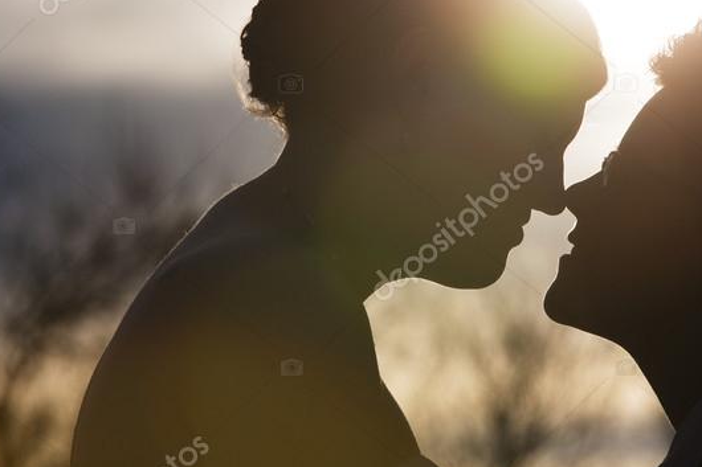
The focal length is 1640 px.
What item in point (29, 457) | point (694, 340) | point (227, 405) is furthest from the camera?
point (29, 457)

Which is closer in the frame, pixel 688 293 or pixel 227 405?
pixel 227 405

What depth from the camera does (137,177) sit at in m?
29.8

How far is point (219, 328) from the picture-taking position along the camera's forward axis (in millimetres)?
3303

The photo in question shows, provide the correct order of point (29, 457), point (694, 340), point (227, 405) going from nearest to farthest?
1. point (227, 405)
2. point (694, 340)
3. point (29, 457)

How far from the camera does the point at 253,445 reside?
10.6 ft

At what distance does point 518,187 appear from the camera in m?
4.02

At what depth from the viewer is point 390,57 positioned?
144 inches

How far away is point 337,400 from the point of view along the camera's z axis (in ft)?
10.5

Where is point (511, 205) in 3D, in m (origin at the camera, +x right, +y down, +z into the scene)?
(0.40, -0.07, 4.06)

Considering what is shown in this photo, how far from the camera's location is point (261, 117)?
4.22m

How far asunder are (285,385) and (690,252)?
1231 millimetres

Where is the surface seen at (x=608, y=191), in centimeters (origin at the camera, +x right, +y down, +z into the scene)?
(67, -11, 427)

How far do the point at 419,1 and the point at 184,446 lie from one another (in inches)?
44.1

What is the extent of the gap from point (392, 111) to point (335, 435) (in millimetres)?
818

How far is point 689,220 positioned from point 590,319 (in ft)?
1.43

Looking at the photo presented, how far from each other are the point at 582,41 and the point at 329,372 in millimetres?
1120

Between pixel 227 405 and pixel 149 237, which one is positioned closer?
pixel 227 405

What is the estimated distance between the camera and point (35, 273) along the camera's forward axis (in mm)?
29503

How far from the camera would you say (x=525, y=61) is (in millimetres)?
3792

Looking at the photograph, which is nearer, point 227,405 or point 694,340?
point 227,405

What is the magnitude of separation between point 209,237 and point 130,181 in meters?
26.5

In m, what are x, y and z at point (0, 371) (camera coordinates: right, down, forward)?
(-5.97, 2.35, 27.96)
